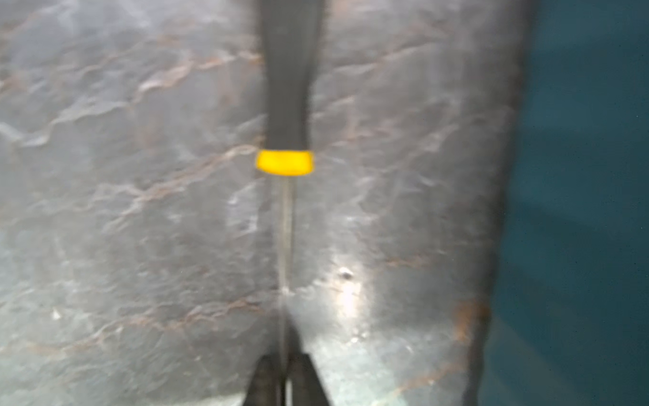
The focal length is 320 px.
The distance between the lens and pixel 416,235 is 3.8 in.
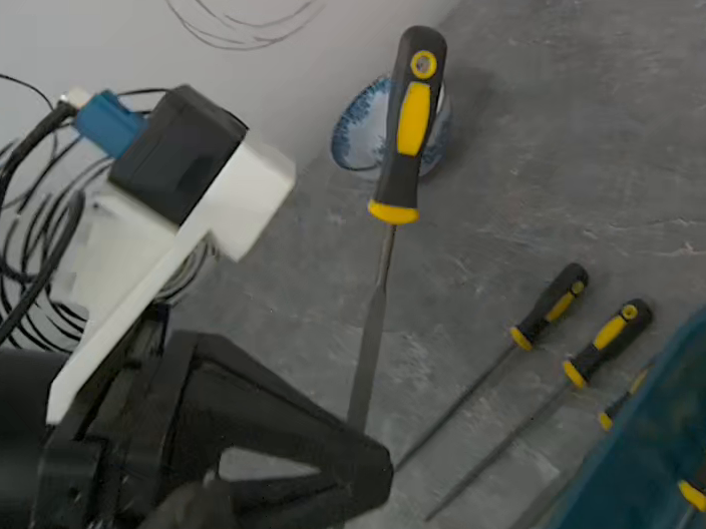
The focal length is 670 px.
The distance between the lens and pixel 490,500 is 15.9 in.
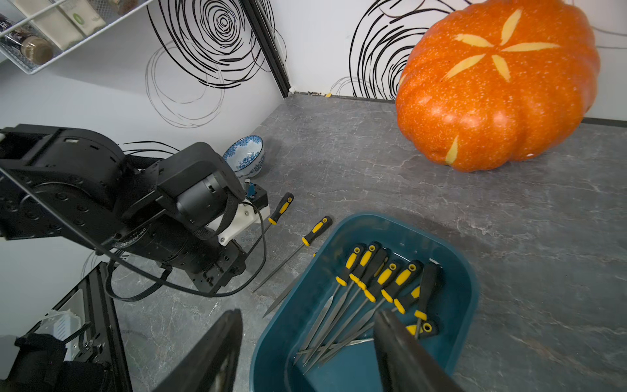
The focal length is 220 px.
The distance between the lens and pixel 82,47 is 17.3 in.
